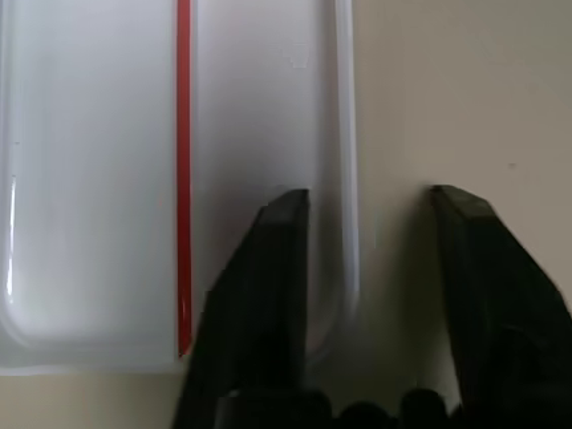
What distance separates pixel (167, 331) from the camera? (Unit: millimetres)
About 119mm from the camera.
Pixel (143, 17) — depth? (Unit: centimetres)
About 12.5cm from the camera.
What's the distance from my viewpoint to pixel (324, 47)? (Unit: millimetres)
About 122mm from the camera.
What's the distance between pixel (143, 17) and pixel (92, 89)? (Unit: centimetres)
I get 2.1cm.
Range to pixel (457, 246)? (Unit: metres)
Around 0.095m.
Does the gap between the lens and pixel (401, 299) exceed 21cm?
No.
